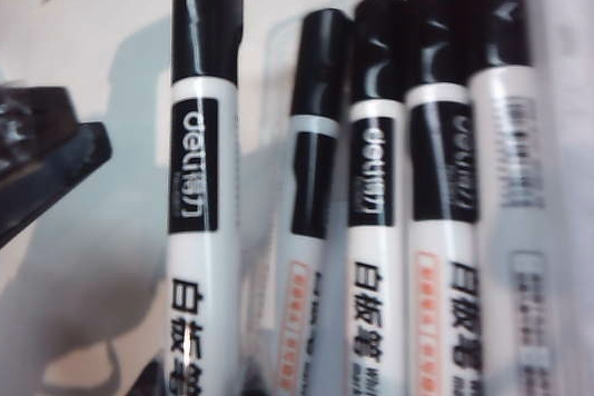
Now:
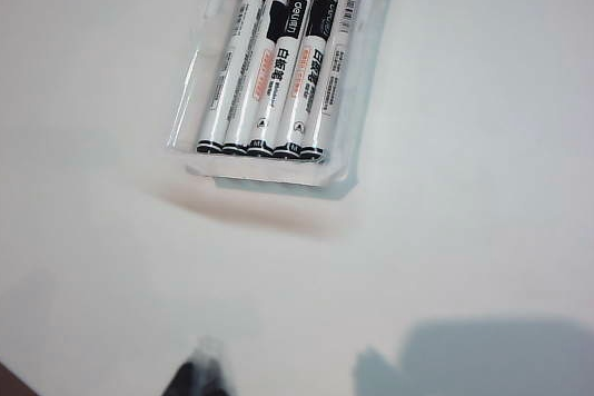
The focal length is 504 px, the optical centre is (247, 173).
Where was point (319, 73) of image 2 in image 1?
[483, 337]
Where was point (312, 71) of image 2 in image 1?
[459, 334]
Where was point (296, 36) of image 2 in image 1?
[389, 222]
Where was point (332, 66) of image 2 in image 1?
[517, 324]
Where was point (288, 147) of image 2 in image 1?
out of view
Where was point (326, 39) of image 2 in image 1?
[473, 224]
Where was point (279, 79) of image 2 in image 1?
[375, 358]
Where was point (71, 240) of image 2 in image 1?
out of view
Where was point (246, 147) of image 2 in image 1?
out of view
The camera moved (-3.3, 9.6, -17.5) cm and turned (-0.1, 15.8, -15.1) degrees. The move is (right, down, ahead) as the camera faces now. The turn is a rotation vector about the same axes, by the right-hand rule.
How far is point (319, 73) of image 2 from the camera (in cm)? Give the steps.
Same point in image 1: (483, 337)
Lens distortion: small
Without the rotation = (483, 337) rotated by (0.1, -15.8, 15.1) degrees = (285, 359)
Shift in y = 359 - 73 = 286 px
Pixels from centre = 359 - 173 = 186 px
Depth = (focal length * move down - pixels from centre * move ahead) / shift = (504 * 9.6 - 186 * (-17.5)) / 286 = (4838.4 - (-3255)) / 286 = 8093.4 / 286 = 28.3 cm
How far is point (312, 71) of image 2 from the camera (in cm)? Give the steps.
Same point in image 1: (459, 334)
Lens distortion: small
Without the rotation = (459, 334) rotated by (0.1, -15.8, 15.1) degrees = (266, 352)
Shift in y = 352 - 71 = 281 px
Pixels from centre = 352 - 173 = 179 px
Depth = (focal length * move down - pixels from centre * move ahead) / shift = (504 * 9.6 - 179 * (-17.5)) / 281 = (4838.4 - (-3132.5)) / 281 = 7970.9 / 281 = 28.4 cm
